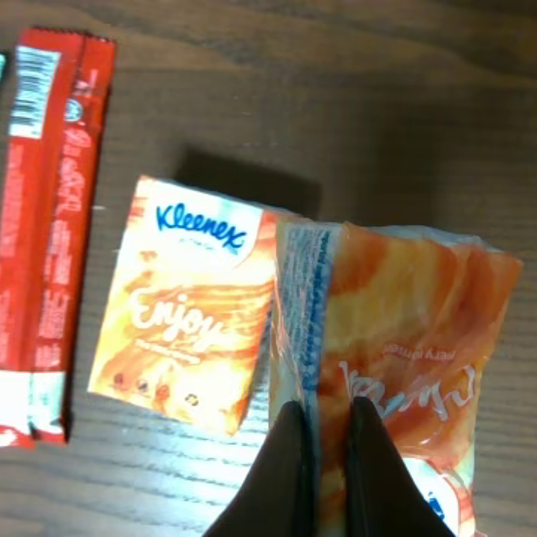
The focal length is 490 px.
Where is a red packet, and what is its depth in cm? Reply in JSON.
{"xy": [64, 58], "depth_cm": 17.2}
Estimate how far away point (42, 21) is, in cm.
17.6
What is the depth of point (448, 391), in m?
0.12
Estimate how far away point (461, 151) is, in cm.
17.3
